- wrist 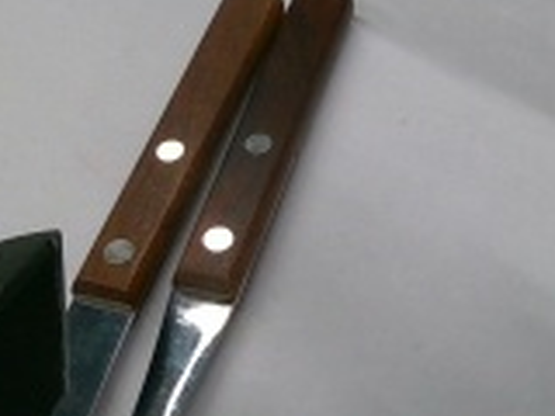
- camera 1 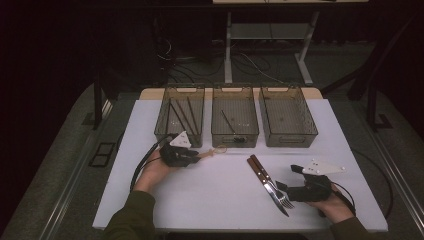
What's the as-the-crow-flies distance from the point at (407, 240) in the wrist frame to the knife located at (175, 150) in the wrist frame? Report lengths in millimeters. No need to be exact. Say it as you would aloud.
fifty-three millimetres
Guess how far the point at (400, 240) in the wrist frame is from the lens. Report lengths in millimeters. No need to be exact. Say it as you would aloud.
one hundred fifty-eight millimetres
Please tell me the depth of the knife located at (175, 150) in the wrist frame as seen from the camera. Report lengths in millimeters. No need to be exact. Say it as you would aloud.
one hundred sixty-three millimetres
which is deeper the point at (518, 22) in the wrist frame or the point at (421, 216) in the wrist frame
the point at (518, 22) in the wrist frame
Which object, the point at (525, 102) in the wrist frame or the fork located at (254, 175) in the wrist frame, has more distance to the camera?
the point at (525, 102) in the wrist frame
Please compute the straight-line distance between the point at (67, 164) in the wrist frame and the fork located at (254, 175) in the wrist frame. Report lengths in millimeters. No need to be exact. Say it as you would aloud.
forty-eight millimetres
